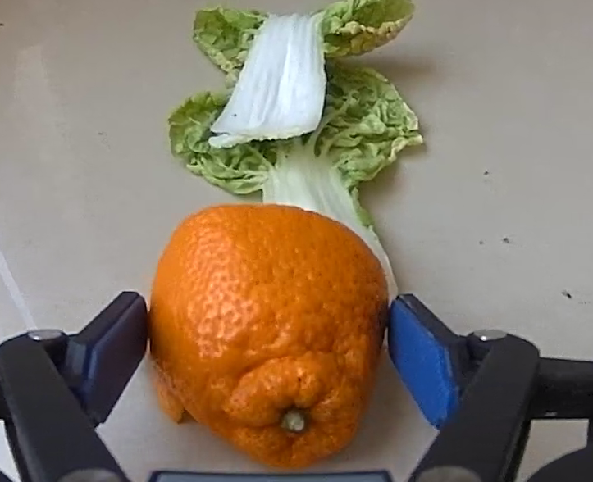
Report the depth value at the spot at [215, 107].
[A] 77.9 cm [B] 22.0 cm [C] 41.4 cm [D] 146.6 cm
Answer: B
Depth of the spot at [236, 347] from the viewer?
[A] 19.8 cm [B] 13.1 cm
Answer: B
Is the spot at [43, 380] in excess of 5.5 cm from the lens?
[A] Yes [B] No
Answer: A
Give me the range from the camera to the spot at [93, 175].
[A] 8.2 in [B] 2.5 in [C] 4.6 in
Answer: A
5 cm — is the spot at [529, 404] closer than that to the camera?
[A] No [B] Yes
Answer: A
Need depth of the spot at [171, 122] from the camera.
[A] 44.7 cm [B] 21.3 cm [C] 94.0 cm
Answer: B
